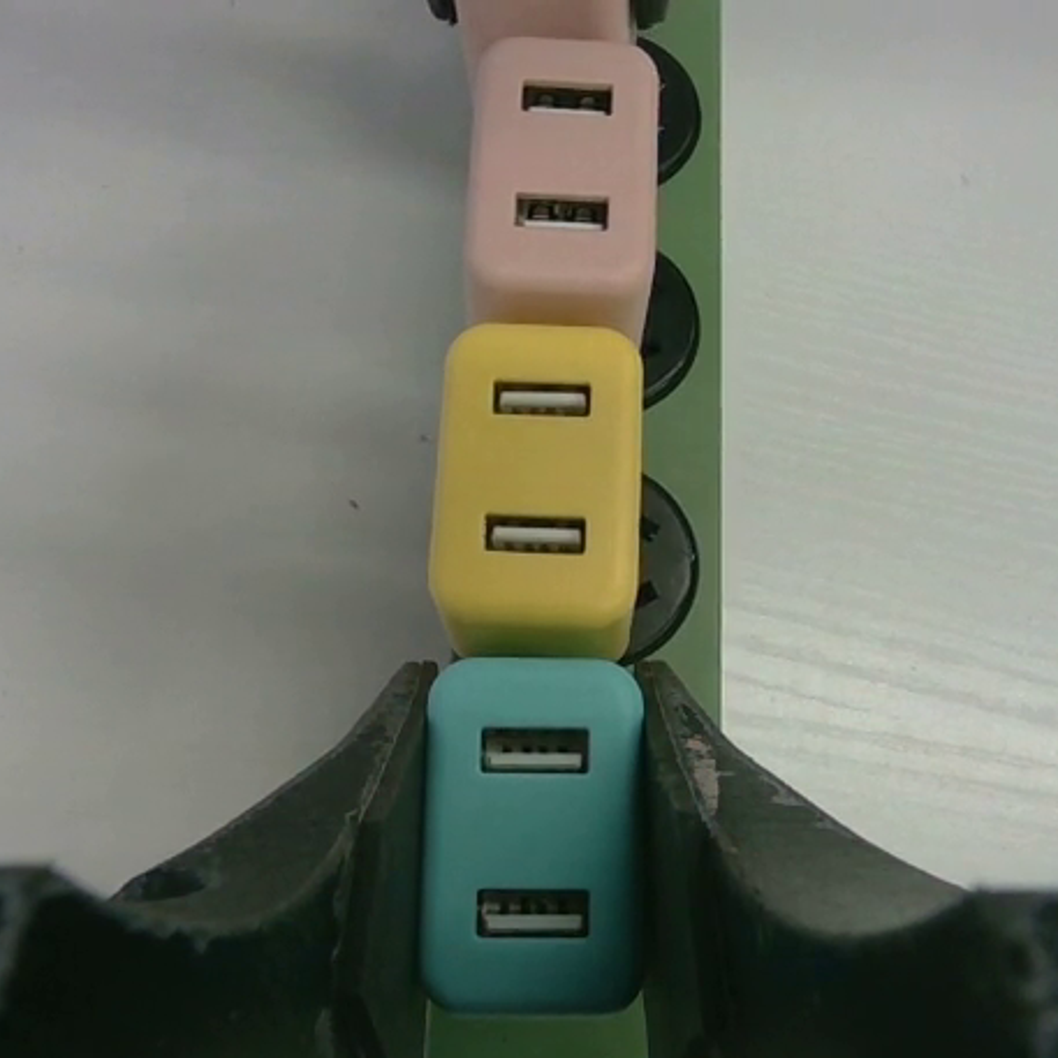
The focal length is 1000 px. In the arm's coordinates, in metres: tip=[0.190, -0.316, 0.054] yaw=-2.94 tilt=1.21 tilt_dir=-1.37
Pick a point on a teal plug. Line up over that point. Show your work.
Teal plug: at (533, 901)
Where the gripper would land: (539, 684)
Offset right in the picture: about 0.001 m
Offset up in the picture: about -0.031 m
Picture right, in the arm's axes = (cos(yaw), sin(yaw)) = (cos(-2.94), sin(-2.94)) = (-0.980, -0.200)
Picture up, in the arm's axes = (-sin(yaw), cos(yaw)) = (0.200, -0.980)
Move = offset right * picture right + offset up * picture up = 0.001 * (-0.980, -0.200) + (-0.031) * (0.200, -0.980) = (-0.007, 0.030) m
New position = tip + move = (0.190, -0.316) + (-0.007, 0.030) = (0.183, -0.286) m
Length of the move = sqrt((-0.007)^2 + 0.030^2) = 0.031 m
Lined up before the move (within 0.02 m)? 0.031 >= 0.02, so no
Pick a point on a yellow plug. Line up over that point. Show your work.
Yellow plug: at (533, 549)
Where the gripper would land: (539, 684)
Offset right in the picture: about 0.000 m
Offset up in the picture: about 0.011 m
Picture right, in the arm's axes = (cos(yaw), sin(yaw)) = (cos(-2.94), sin(-2.94)) = (-0.980, -0.200)
Picture up, in the arm's axes = (-sin(yaw), cos(yaw)) = (0.200, -0.980)
Move = offset right * picture right + offset up * picture up = 0.000 * (-0.980, -0.200) + 0.011 * (0.200, -0.980) = (0.002, -0.011) m
New position = tip + move = (0.190, -0.316) + (0.002, -0.011) = (0.192, -0.327) m
Length of the move = sqrt(0.002^2 + (-0.011)^2) = 0.011 m
Lined up before the move (within 0.02 m)? 0.011 < 0.02, so yes
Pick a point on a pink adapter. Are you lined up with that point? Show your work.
Pink adapter: at (568, 91)
Where the gripper would land: (539, 684)
Offset right in the picture: about 0.006 m
Offset up in the picture: about 0.077 m
Picture right, in the arm's axes = (cos(yaw), sin(yaw)) = (cos(-2.94), sin(-2.94)) = (-0.980, -0.200)
Picture up, in the arm's axes = (-sin(yaw), cos(yaw)) = (0.200, -0.980)
Move = offset right * picture right + offset up * picture up = 0.006 * (-0.980, -0.200) + 0.077 * (0.200, -0.980) = (0.010, -0.077) m
New position = tip + move = (0.190, -0.316) + (0.010, -0.077) = (0.200, -0.393) m
Length of the move = sqrt(0.010^2 + (-0.077)^2) = 0.078 m
Lined up (within 0.02 m)? 0.078 >= 0.02, so no
